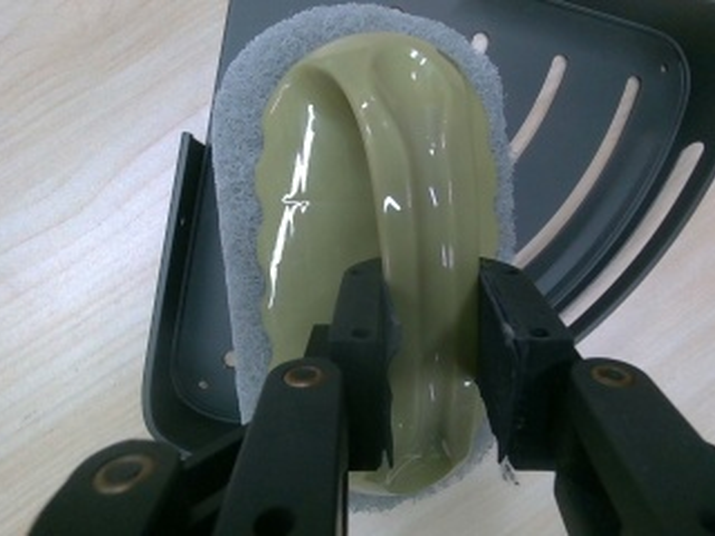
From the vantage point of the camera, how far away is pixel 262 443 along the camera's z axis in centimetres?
5.9

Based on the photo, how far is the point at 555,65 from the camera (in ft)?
0.741

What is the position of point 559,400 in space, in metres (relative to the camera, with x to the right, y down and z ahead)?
(0.032, 0.021, 0.075)

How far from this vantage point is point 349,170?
104 millimetres

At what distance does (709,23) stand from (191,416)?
29.4 cm

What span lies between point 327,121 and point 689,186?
188 millimetres

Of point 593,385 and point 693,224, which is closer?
point 593,385

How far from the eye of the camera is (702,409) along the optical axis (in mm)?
261

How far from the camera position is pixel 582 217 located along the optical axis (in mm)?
236

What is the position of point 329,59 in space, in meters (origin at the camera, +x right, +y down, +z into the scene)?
(-0.005, -0.042, 0.097)

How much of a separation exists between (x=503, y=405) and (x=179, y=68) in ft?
0.633

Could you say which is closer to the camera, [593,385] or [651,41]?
[593,385]

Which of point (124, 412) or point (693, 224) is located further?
point (693, 224)

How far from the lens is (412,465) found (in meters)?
0.106

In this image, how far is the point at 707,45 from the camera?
219 mm

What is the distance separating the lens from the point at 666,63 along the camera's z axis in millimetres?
230

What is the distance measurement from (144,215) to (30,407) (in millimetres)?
98

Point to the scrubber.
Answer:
(376, 253)
